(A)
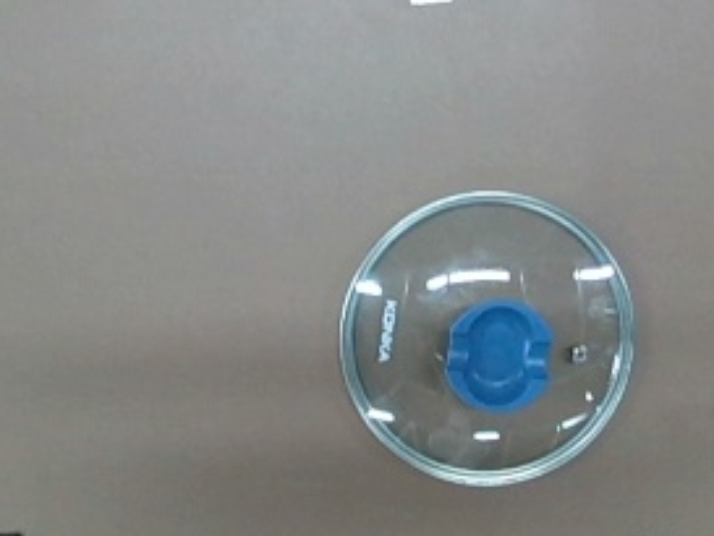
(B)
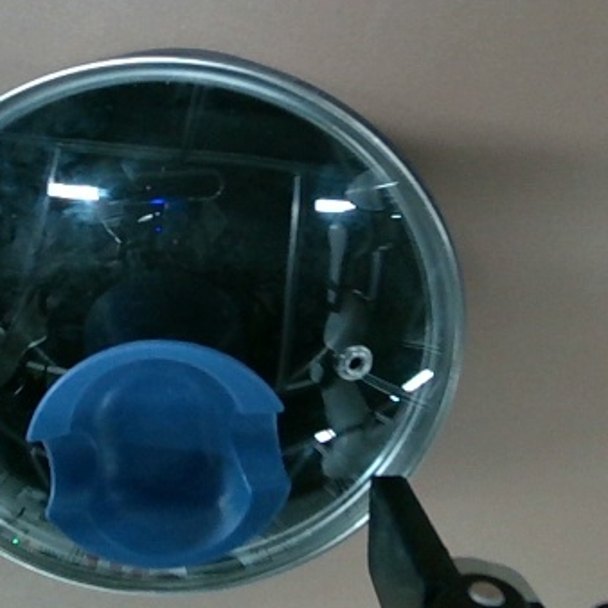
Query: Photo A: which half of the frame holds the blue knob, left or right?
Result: right
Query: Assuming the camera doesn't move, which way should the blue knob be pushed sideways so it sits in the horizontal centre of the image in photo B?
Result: right
